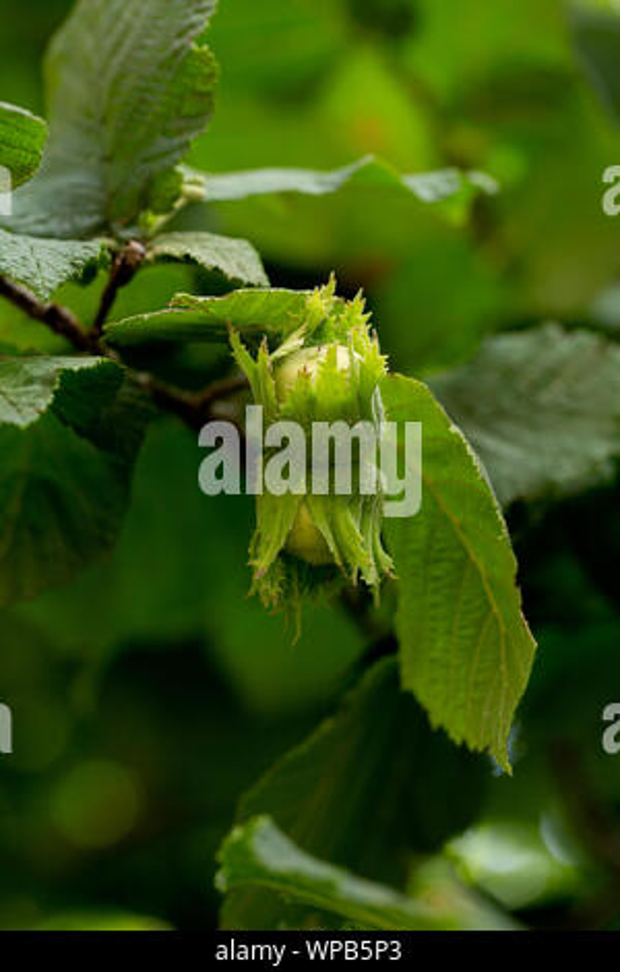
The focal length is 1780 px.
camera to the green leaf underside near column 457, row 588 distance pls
0.347 meters.
